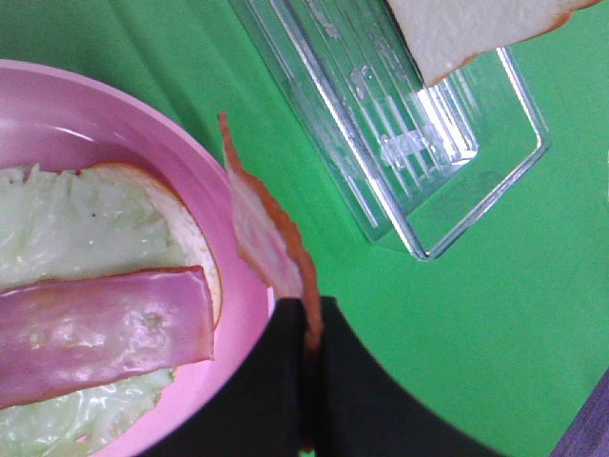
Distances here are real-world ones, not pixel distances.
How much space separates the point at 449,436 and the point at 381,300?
0.771 feet

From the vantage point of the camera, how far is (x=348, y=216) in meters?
0.286

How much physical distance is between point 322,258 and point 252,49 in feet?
0.406

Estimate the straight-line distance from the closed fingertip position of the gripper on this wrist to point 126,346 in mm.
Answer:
104

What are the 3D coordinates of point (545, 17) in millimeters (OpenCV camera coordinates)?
(122, -96, 239)

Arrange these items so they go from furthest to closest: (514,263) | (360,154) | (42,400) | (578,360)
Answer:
(578,360), (514,263), (360,154), (42,400)

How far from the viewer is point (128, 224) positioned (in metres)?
0.197

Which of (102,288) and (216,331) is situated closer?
(102,288)

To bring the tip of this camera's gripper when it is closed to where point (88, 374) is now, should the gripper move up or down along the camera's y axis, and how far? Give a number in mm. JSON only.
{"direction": "down", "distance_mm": 34}

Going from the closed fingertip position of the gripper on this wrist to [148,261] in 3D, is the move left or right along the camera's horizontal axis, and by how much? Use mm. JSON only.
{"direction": "left", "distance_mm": 65}

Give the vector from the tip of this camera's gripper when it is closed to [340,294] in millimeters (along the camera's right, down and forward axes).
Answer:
(22, 20, 159)

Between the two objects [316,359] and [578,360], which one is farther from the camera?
[578,360]

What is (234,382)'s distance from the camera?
3.13 inches

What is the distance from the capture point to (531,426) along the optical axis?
35.7 centimetres

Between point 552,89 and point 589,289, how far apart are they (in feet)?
0.559

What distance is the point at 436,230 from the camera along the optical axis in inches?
10.56

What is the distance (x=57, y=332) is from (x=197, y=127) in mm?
115

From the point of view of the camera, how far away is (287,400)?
0.074 m

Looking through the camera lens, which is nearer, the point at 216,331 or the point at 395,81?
the point at 216,331

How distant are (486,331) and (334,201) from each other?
15.6cm

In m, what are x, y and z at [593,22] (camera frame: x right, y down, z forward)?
(0.259, -0.165, 0.422)

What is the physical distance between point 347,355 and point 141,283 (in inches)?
5.11

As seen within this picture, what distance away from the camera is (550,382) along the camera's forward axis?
1.213 ft

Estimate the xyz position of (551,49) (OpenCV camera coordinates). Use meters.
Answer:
(0.204, -0.130, 0.390)

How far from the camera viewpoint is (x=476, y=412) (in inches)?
12.96

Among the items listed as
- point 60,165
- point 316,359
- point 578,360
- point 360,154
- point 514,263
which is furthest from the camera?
point 578,360

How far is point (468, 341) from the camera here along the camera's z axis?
0.329 m
